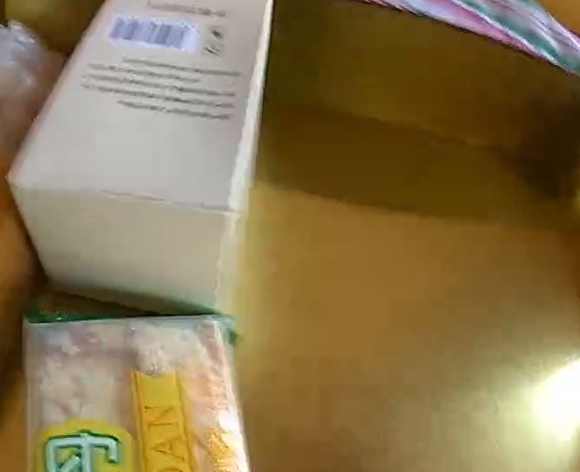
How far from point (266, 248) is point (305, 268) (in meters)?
0.01

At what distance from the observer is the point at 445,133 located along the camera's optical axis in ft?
0.69

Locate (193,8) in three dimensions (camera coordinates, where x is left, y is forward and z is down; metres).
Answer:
(0.025, 0.153, -0.070)

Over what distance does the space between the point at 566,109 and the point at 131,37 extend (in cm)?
16.0

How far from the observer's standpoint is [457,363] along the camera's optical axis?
0.516 ft

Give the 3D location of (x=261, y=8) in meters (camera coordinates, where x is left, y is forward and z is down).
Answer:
(0.005, 0.158, -0.071)

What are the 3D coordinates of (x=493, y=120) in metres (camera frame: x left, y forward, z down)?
(-0.083, 0.203, -0.049)

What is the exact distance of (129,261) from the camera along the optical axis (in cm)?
12.1

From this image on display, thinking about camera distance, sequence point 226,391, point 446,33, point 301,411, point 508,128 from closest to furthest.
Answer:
point 226,391
point 301,411
point 446,33
point 508,128

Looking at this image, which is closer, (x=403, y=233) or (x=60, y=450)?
(x=60, y=450)

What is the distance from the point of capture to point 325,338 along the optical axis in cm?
15.3

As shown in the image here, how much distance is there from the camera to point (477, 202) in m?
0.20

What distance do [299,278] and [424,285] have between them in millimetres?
42

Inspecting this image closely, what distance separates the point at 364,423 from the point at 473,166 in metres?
0.12

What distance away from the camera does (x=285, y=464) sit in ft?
0.42

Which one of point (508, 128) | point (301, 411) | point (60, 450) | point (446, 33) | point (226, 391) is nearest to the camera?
point (60, 450)

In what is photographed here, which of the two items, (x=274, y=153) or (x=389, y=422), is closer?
(x=389, y=422)

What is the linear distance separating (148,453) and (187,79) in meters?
0.09

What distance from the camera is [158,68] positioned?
0.433 feet

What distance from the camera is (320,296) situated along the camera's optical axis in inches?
6.32

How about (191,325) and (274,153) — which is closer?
(191,325)

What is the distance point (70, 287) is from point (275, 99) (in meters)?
0.11

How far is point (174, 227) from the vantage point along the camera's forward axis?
113 millimetres
